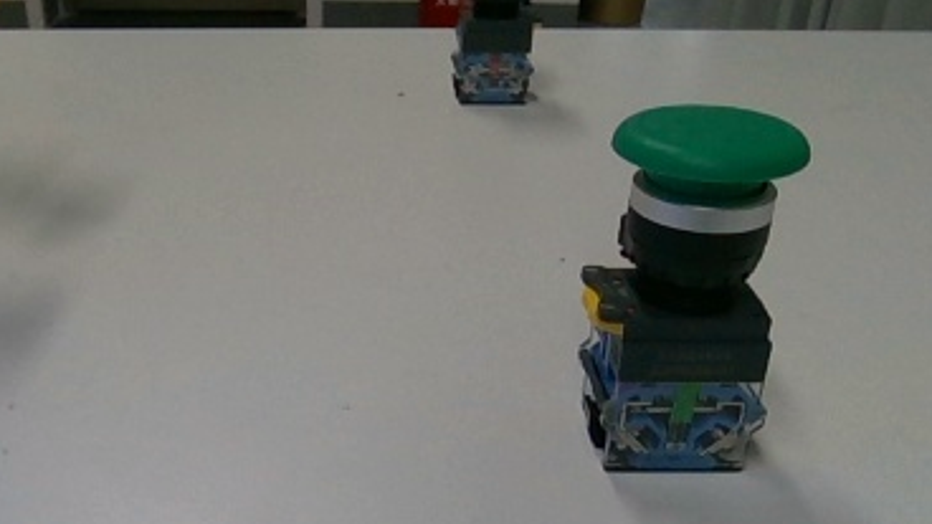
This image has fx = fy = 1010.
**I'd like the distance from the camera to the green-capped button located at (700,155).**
196mm

